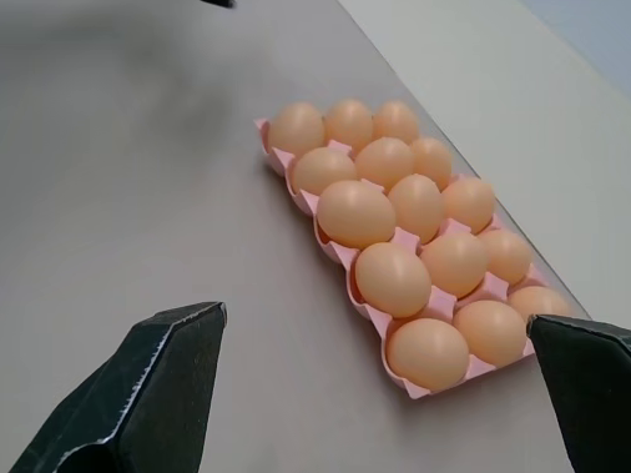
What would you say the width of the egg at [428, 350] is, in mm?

about 41 mm

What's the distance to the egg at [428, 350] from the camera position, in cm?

about 25.0 cm

